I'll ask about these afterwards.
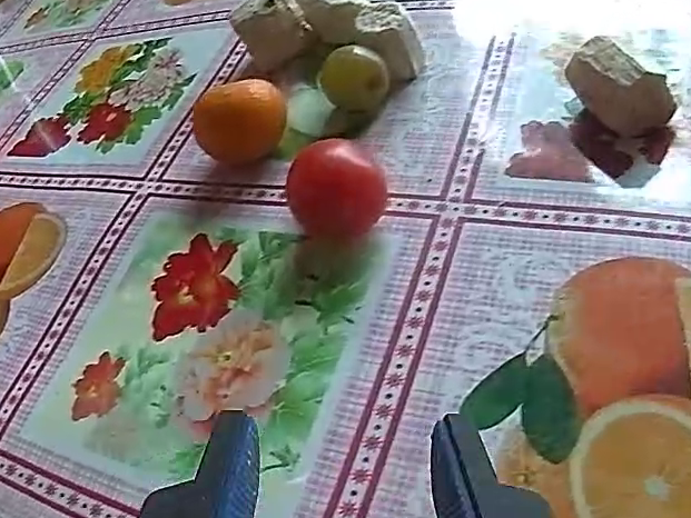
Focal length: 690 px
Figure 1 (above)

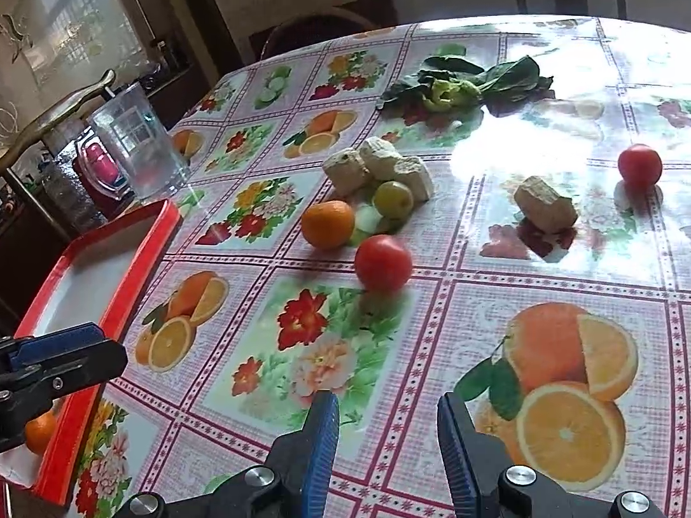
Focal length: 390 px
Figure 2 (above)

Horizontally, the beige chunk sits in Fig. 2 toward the right.
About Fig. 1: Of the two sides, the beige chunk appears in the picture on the right.
